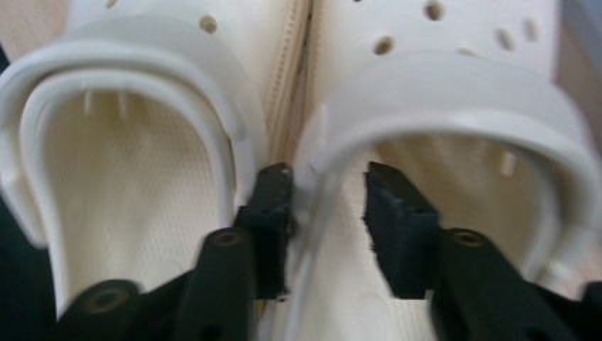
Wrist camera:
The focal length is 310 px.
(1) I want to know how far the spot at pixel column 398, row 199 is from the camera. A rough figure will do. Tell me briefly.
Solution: Approximately 3 inches.
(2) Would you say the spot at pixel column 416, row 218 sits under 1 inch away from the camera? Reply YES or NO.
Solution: NO
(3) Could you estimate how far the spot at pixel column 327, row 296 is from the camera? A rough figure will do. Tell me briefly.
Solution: That's 7 inches.
